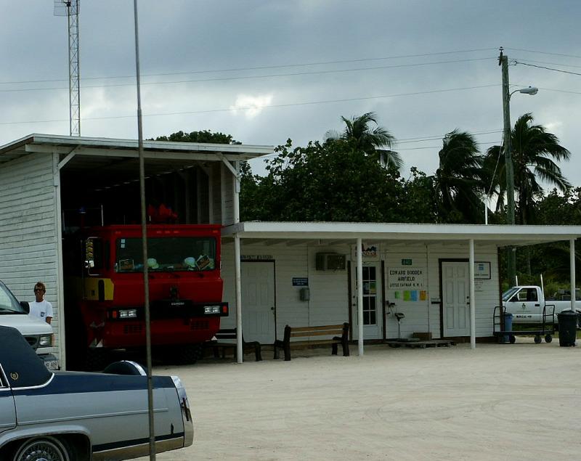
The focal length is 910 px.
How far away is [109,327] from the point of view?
17.8 meters

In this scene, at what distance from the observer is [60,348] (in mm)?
17891

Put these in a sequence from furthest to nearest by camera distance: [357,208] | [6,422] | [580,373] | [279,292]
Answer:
[357,208] > [279,292] > [580,373] > [6,422]

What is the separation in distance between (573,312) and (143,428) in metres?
17.9

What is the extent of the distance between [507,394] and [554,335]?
15070 mm

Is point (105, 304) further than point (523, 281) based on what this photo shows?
No

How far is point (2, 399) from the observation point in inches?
261

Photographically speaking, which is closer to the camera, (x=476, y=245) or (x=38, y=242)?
(x=38, y=242)

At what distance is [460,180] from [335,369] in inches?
982

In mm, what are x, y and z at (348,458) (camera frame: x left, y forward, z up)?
(-571, 8969, -2254)

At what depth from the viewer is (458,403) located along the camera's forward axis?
13008 millimetres

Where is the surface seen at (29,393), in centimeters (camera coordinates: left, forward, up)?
(196, 680, -122)

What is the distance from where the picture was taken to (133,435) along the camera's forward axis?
7227 millimetres

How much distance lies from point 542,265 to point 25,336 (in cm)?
4033

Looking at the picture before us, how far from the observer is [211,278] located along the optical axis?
18.8 metres

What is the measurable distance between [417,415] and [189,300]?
7.48 meters

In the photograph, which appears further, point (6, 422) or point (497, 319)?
point (497, 319)

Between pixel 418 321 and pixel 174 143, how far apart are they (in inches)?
364

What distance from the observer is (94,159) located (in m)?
20.5

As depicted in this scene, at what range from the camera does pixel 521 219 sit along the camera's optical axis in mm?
41125

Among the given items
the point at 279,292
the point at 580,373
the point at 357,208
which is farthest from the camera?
the point at 357,208

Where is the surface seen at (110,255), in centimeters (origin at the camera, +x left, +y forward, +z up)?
(353, 1783, -50)

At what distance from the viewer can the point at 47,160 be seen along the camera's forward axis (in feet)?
61.0
